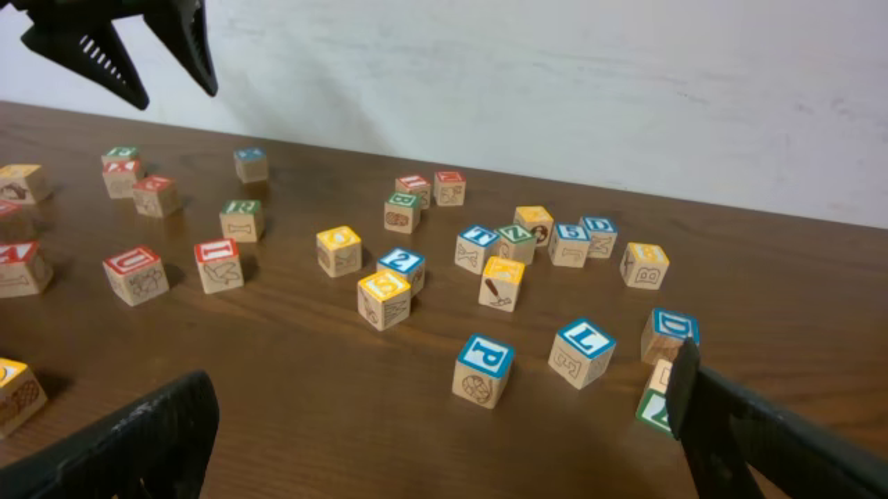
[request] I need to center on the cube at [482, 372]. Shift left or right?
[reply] right
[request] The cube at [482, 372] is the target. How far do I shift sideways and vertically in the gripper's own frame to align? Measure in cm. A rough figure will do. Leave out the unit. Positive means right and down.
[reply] (3, 11)
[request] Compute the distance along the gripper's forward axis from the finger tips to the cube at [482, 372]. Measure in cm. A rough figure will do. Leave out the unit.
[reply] 15
